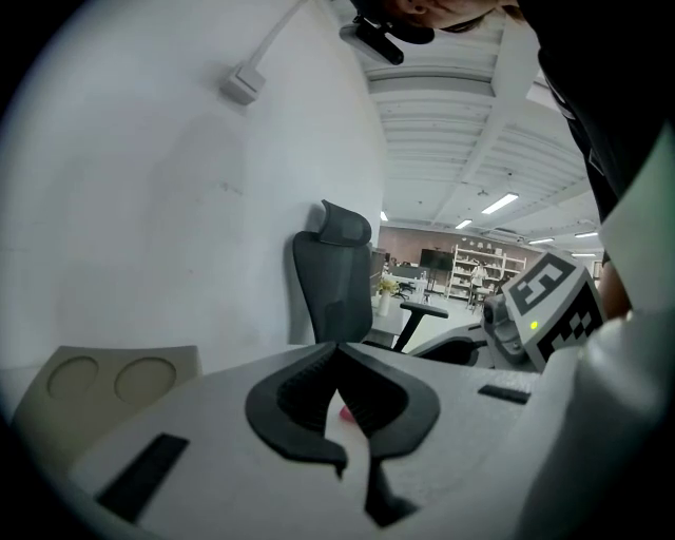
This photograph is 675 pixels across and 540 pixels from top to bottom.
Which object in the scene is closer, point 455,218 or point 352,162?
point 352,162

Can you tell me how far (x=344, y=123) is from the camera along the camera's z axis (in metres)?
0.743

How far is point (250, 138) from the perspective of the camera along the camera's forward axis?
30.8cm

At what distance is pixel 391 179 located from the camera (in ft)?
10.945

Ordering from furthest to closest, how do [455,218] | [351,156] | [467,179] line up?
1. [455,218]
2. [467,179]
3. [351,156]

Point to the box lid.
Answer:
[107,379]

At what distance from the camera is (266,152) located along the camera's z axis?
0.365m

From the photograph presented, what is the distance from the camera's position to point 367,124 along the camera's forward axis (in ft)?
3.756

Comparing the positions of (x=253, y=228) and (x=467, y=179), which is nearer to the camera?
(x=253, y=228)

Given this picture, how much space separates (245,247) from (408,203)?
5119 millimetres

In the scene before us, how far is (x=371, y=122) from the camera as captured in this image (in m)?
1.251

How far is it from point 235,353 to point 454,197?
460.9 cm

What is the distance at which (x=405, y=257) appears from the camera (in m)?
5.763

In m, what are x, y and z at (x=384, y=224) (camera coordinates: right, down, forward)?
(1.812, -1.626, 5.924)

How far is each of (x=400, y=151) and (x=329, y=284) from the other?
2.842 m

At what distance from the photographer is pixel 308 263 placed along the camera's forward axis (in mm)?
547

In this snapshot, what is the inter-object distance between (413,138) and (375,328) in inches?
104.03

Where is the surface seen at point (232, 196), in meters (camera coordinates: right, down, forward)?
(-0.247, -0.163, 0.315)
